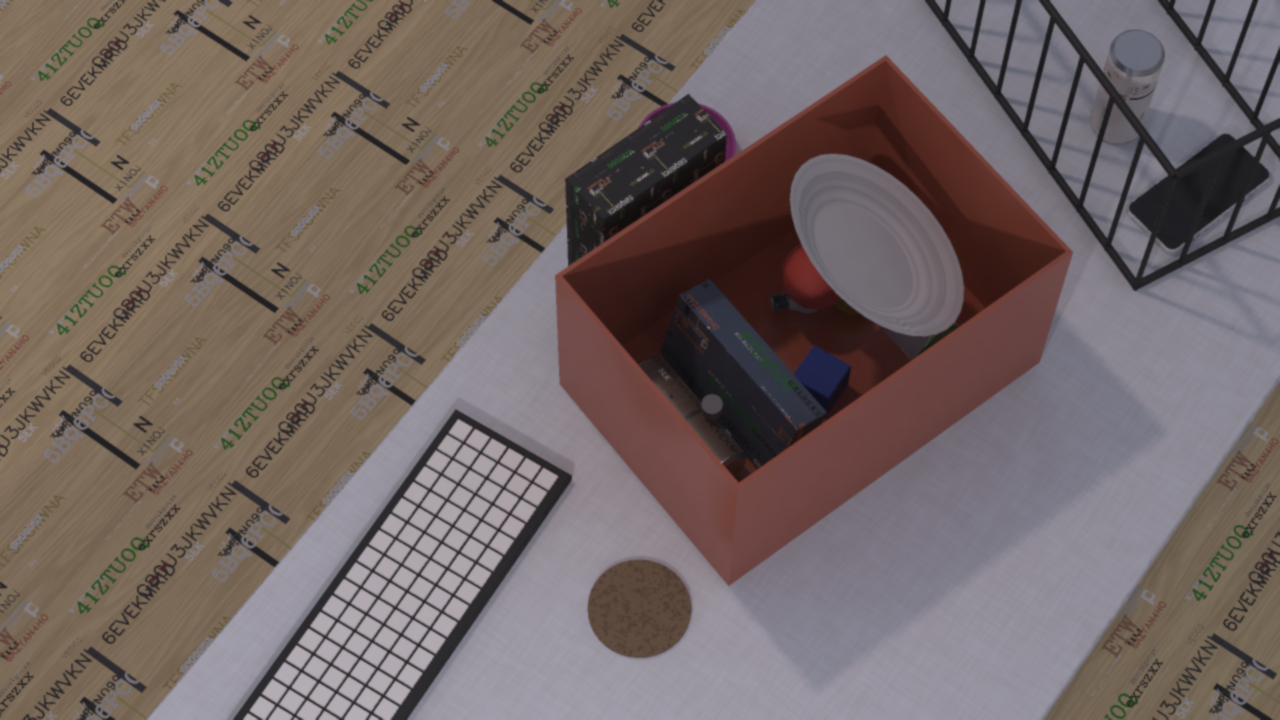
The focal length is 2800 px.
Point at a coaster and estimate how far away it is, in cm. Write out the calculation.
Position in the image: (639, 608)
Endpoints: (587, 608), (690, 608)
Span in the image = 690 - 587 = 103 px
True span: about 9.4 cm
Depth = focal length * true span / span in the image = 2800 * 9.4 / 103 = 255.5 cm
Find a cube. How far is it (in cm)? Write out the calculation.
Position in the image: (823, 377)
Endpoints: (800, 364), (841, 393)
Span in the image = sqrt((841 - 800)^2 + (393 - 364)^2) = 50 px
True span: about 4.8 cm
Depth = focal length * true span / span in the image = 2800 * 4.8 / 50 = 268.8 cm
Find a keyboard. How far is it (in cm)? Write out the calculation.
Position in the image: (413, 581)
Endpoints: (348, 558), (461, 639)
Span in the image = sqrt((461 - 348)^2 + (639 - 558)^2) = 139 px
True span: about 13.1 cm
Depth = focal length * true span / span in the image = 2800 * 13.1 / 139 = 263.9 cm
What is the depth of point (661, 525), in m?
2.606
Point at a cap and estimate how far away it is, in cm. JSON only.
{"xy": [712, 407], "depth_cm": 258.3}
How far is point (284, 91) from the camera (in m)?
3.534
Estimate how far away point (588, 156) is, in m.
3.495
